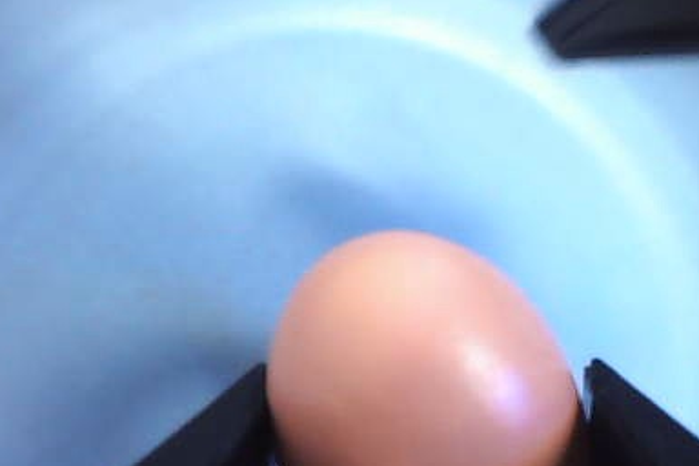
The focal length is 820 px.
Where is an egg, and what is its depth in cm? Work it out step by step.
Pixel: (430, 423)
Endpoints: (278, 429), (576, 424)
Span in pixels = √((576 - 278)² + (429 - 424)²) = 298 px
Physical span ≈ 3.9 cm
Distance = focal length × physical span / span in pixels = 820 × 3.9 / 298 = 10.7 cm
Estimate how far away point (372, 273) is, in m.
0.109
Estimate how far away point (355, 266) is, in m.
0.111
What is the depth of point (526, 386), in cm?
10.4
